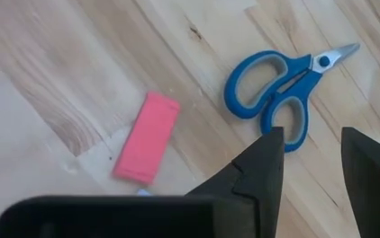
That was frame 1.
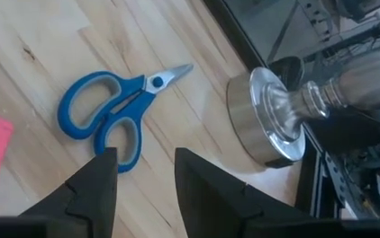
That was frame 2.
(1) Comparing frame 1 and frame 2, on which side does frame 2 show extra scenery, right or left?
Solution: Right
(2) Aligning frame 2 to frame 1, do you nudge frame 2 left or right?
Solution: Right
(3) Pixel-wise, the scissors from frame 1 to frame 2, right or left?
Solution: Left
